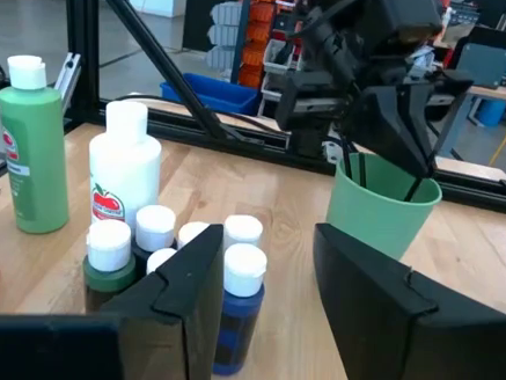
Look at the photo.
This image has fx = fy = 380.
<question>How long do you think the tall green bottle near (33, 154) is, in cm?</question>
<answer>16.5 centimetres</answer>
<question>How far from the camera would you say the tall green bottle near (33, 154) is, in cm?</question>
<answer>32.5 centimetres</answer>
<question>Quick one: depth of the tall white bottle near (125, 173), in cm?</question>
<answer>25.1 centimetres</answer>
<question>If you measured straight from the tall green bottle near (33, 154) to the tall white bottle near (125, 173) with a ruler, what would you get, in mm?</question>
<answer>126 millimetres</answer>
